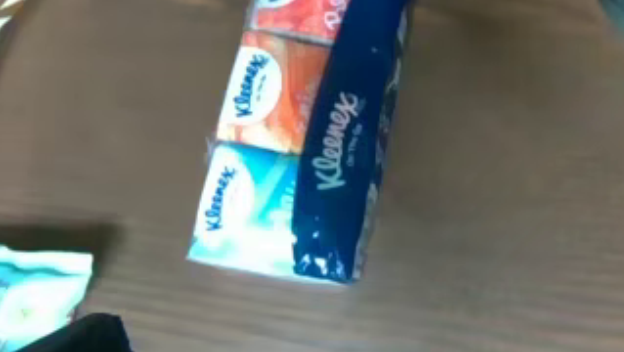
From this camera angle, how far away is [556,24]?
34.3 centimetres

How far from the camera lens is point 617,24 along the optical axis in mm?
335

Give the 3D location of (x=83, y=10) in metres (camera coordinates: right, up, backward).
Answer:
(-0.125, 0.093, -0.378)

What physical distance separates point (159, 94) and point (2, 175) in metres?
0.089

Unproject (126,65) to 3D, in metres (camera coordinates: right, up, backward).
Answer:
(-0.099, 0.062, -0.370)

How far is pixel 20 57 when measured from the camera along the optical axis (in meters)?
0.378

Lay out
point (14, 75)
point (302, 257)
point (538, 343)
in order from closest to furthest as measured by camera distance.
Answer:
point (302, 257)
point (538, 343)
point (14, 75)

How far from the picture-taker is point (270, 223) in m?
0.290

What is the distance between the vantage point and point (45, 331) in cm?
32.4

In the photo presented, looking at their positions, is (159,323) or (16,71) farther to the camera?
(16,71)

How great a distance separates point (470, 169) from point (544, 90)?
6.2cm

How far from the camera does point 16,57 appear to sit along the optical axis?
0.378m

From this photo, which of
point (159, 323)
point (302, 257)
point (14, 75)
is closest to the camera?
point (302, 257)

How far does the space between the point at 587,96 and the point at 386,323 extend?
16.6 cm

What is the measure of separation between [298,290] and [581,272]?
0.149 metres

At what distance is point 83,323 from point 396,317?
0.251 meters

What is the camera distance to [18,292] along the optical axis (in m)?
0.313

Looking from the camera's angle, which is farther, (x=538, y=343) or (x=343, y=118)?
(x=538, y=343)

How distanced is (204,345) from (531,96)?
215mm

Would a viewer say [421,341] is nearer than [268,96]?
No

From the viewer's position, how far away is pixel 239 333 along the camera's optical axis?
339 mm

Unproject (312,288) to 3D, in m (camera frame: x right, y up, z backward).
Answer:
(0.002, -0.057, -0.338)

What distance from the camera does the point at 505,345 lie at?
32.0 centimetres
